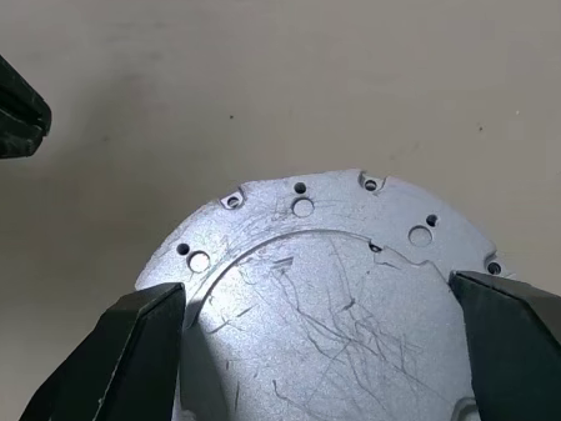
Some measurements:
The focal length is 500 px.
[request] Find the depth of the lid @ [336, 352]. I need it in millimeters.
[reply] Roughly 94 millimeters.
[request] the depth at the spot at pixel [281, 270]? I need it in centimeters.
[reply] Close to 10.2 centimeters.
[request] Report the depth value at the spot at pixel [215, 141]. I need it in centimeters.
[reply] The spot at pixel [215, 141] sits about 14.9 centimeters away.
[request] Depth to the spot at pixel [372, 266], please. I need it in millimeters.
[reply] About 102 millimeters from the camera.
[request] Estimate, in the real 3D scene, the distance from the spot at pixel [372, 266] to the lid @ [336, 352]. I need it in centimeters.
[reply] The distance is about 1.9 centimeters.
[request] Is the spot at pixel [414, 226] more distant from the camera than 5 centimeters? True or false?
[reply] True
